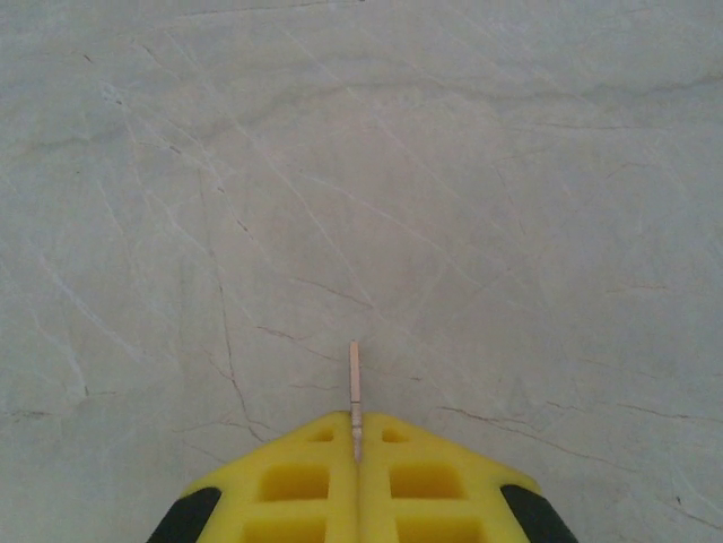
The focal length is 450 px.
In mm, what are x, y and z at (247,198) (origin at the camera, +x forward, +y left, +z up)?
(140, 34, 23)

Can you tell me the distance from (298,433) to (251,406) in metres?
0.039

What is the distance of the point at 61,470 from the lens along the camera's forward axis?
4.38 inches

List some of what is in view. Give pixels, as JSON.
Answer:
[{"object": "key", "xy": [356, 390]}]

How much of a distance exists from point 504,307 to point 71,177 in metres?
0.143

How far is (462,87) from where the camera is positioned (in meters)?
0.155

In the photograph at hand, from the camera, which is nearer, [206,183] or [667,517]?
[667,517]

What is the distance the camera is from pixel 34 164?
0.148 m

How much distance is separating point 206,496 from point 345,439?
0.026 metres

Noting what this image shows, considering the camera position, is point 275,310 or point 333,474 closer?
point 333,474

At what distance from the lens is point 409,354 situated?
0.119 m

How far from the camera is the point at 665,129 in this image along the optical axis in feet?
0.475

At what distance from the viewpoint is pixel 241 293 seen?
12.8 cm

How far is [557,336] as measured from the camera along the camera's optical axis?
12.0 cm

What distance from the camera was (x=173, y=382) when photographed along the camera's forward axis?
0.389 feet

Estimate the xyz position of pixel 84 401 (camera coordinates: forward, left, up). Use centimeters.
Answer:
(11.7, 7.2, -3.4)

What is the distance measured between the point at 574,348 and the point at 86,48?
0.201m

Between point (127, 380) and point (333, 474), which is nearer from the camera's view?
point (333, 474)
